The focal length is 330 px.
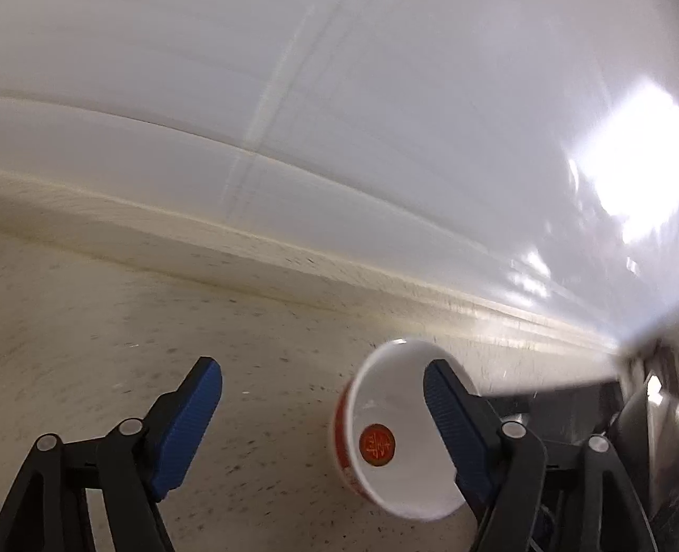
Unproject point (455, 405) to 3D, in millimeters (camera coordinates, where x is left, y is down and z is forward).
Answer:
(-34, 37, 85)

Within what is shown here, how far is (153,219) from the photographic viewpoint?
0.439ft

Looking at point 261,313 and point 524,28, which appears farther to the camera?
point 261,313

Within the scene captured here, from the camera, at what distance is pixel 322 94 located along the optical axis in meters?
0.115

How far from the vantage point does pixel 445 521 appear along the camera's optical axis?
0.163 metres

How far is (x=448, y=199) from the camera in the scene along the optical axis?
0.167m

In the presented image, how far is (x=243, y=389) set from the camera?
0.150m

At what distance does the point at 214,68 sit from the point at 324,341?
0.153 metres

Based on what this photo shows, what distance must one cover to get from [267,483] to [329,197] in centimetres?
14.3

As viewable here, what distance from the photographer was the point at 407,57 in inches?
4.20

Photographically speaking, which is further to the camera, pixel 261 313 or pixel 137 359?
pixel 261 313

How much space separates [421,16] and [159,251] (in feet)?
0.514

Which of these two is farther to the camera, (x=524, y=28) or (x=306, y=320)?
(x=306, y=320)

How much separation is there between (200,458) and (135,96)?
0.158m

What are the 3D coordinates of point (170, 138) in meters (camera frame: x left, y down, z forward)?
(0.070, -0.058, 0.113)

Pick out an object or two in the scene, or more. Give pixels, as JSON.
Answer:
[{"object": "tiled wall", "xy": [643, 186]}]

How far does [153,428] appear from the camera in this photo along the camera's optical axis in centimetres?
6.6

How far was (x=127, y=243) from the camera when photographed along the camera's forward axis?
0.134 metres
